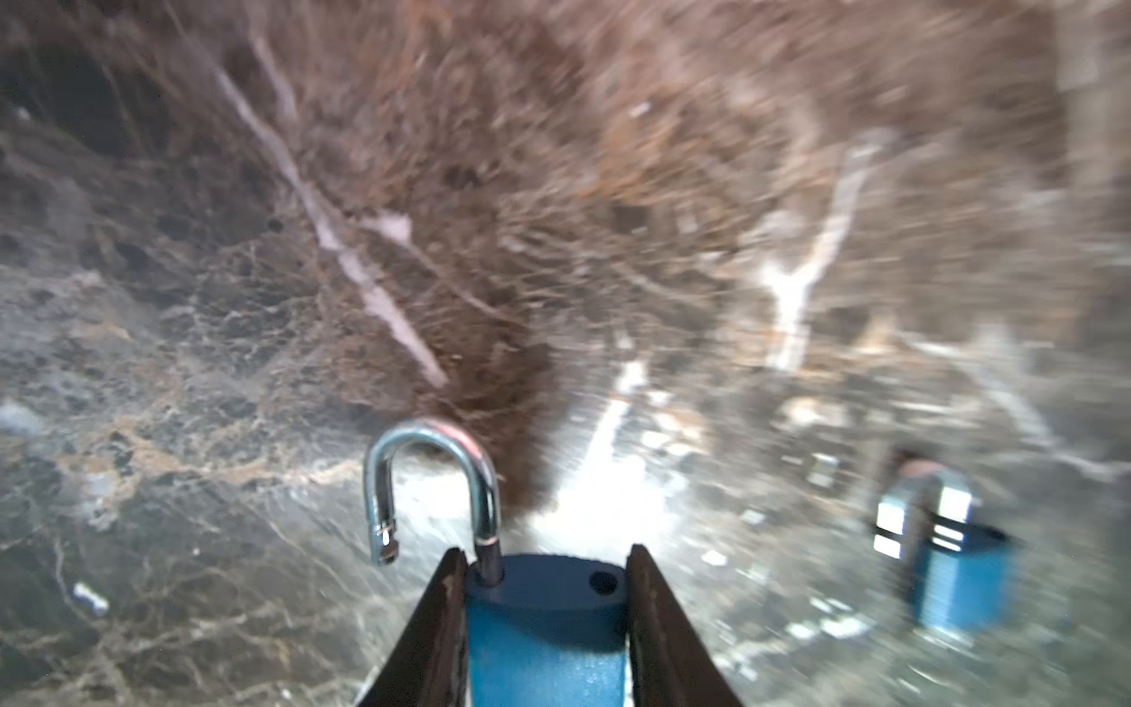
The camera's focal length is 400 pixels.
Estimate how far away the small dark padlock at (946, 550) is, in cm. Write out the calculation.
Physical span ≈ 7.2 cm
Edge pixels: (904, 475), (988, 625)
Span in pixels = √((988 - 904)² + (625 - 475)²) = 172 px
Distance from the camera = focal length · physical span / span in pixels = 400 · 7.2 / 172 = 16.7 cm
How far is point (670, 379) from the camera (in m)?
0.128
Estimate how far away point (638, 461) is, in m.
0.132
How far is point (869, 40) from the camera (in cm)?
11.6
